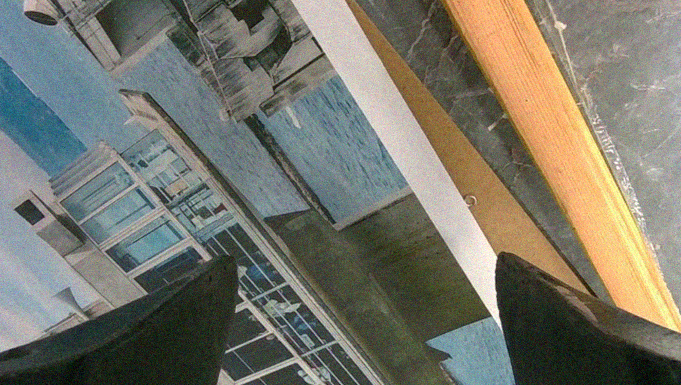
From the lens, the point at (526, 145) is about 0.137 m away.
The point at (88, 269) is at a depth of 0.198 m.
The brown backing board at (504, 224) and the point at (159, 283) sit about 0.143 m from each other.
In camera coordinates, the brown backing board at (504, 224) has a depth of 0.164 m.
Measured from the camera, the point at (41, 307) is 0.212 m away.
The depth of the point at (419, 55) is 0.146 m.
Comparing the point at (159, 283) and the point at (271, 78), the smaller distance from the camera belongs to the point at (271, 78).
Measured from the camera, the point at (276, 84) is 0.153 m away.
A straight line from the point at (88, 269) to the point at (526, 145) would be 0.181 m long.
